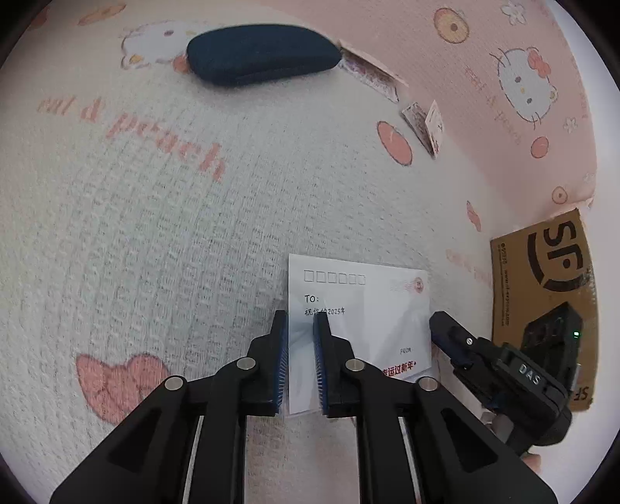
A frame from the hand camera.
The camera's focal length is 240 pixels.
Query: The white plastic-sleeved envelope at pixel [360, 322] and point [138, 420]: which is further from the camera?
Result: Looks like the white plastic-sleeved envelope at pixel [360, 322].
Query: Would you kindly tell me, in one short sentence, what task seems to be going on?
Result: The gripper seems to be picking up or placing a white envelope.
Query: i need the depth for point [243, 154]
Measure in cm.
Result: I'd say 13.2 cm.
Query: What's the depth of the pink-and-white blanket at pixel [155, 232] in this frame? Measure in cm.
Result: Maybe 9.9 cm.
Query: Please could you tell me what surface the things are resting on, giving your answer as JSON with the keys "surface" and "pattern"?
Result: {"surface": "pink-and-white textured fabric, like a bed cover or blanket", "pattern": "cartoon cat faces, hearts, flowers and lettering"}
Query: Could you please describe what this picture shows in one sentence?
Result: A black two-fingered gripper is positioned over a white envelope on a pink-and-white patterned fabric, with a dark oblong case, some small packets or cards, and a brown cardboard box also in view.
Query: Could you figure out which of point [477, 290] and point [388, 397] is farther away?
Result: Point [477, 290] is the more distant one.
